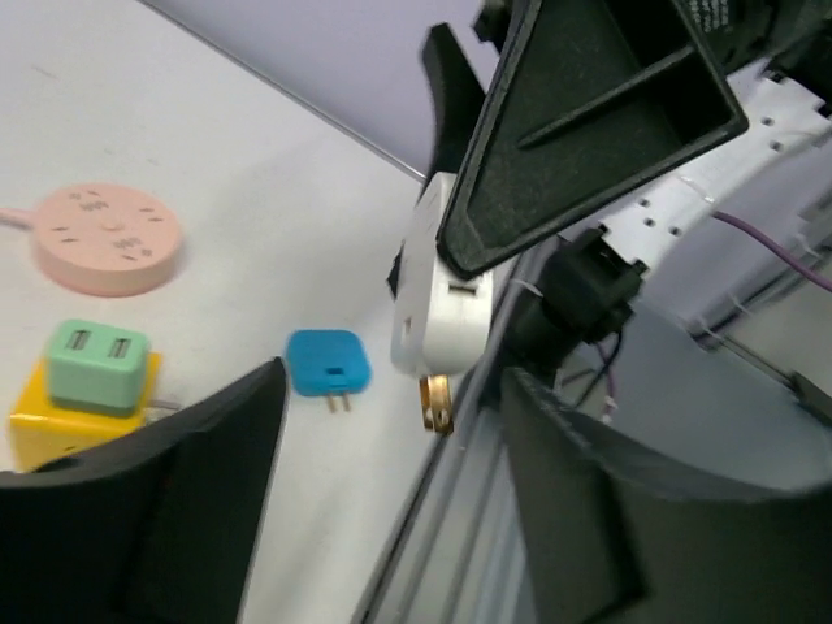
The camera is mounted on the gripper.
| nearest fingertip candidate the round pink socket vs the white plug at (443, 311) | the white plug |
